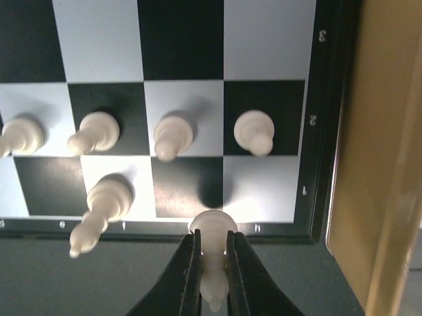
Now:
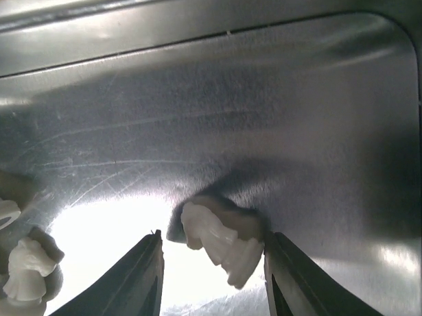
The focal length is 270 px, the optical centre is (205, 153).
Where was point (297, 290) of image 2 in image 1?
on the gripper
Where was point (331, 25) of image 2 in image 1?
out of view
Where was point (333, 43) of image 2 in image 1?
out of view
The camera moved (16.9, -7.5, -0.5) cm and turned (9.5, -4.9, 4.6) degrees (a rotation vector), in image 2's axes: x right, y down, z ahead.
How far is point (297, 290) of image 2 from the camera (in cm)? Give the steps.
Same point in image 1: it moves with the camera, so can't triangulate
Depth: about 6.0 cm
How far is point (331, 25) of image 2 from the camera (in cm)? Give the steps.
Same point in image 1: out of view, so can't triangulate
Depth: about 8.5 cm
